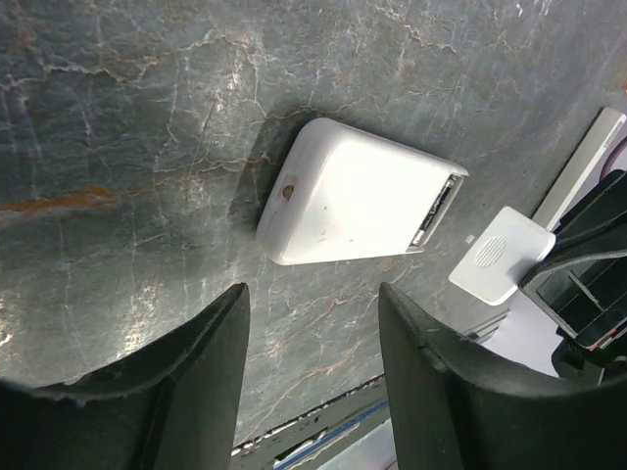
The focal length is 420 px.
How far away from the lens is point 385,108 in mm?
172

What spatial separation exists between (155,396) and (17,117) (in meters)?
0.07

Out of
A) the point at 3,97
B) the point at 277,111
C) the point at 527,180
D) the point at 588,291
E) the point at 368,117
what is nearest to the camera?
the point at 3,97

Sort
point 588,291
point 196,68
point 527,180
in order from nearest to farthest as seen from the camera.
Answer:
point 196,68 → point 588,291 → point 527,180

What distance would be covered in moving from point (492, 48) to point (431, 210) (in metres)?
0.08

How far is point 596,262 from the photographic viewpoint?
0.24 m

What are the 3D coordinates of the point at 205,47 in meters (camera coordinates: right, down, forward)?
(-0.027, -0.047, 0.106)

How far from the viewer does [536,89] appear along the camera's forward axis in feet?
0.90

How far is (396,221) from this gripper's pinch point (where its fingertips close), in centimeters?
6.6

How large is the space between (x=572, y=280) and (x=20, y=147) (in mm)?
261

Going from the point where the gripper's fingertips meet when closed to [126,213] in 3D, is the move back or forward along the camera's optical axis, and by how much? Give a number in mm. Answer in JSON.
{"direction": "back", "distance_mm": 32}

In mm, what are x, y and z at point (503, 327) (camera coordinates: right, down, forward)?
(385, 188, 850)

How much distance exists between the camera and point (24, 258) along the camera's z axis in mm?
105

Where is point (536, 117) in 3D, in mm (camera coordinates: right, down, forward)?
(162, -85, 305)

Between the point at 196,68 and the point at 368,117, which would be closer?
the point at 196,68

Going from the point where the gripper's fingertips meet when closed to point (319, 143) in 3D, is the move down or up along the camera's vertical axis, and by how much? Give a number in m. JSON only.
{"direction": "up", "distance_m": 0.049}

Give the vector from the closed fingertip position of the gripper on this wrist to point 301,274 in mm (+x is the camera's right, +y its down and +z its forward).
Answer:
(-5, 0, 51)

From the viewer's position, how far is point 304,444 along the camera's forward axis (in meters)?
0.36

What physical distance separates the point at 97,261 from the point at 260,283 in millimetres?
73

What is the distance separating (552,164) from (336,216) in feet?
1.12

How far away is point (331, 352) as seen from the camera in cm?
28.3

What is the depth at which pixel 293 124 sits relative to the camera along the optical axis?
14.2 centimetres

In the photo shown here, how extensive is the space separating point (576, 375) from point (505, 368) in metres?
0.34

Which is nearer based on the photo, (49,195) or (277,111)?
(49,195)

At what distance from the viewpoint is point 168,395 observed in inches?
2.61

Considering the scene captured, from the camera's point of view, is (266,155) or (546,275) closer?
(266,155)

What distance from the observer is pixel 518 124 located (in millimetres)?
288
